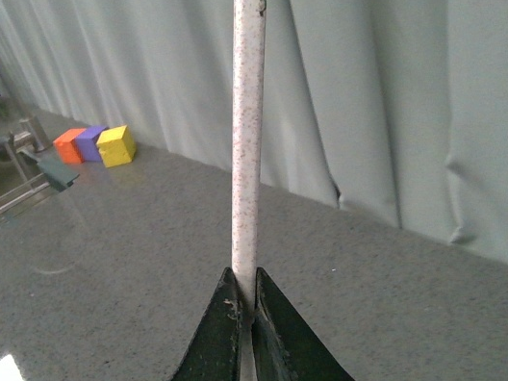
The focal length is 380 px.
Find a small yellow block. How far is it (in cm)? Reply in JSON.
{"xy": [115, 142], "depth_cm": 76.4}
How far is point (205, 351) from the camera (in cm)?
6.9
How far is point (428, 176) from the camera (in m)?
0.41
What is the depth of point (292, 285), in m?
0.44
